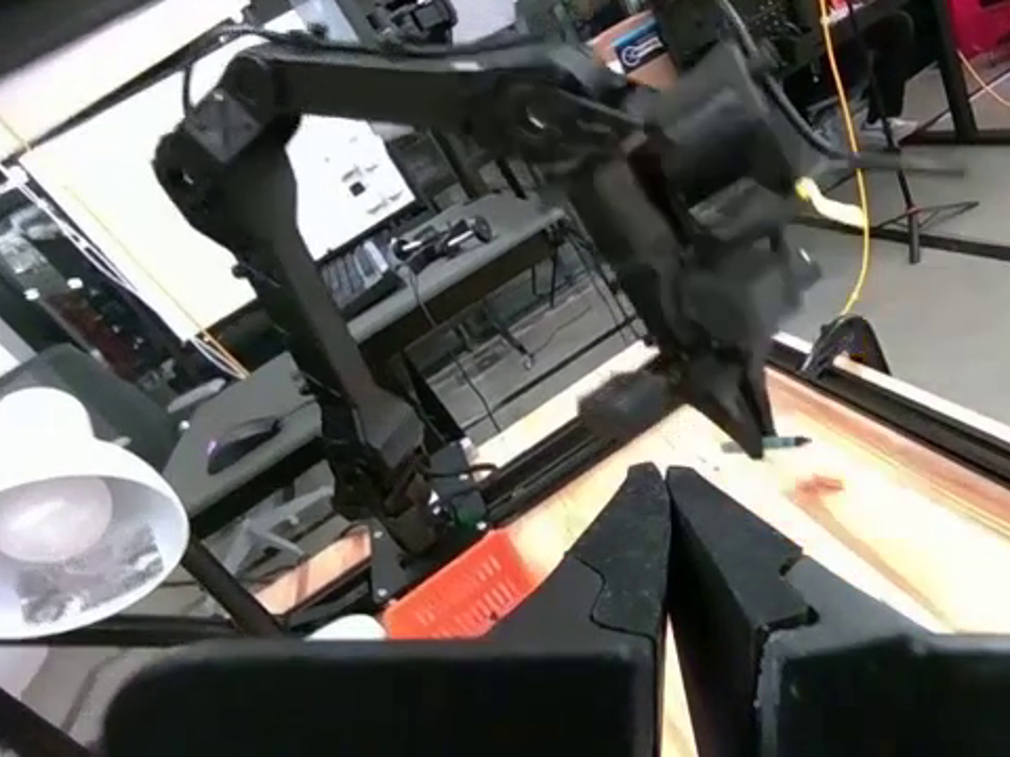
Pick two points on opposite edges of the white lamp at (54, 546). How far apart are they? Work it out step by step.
True size: about 16.4 cm
Opposite edges: (54, 390), (54, 631)
Size in pixels = 631 - 390 = 241 px
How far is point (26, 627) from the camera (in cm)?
42.4
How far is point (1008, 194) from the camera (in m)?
2.454
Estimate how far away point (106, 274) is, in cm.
266.4
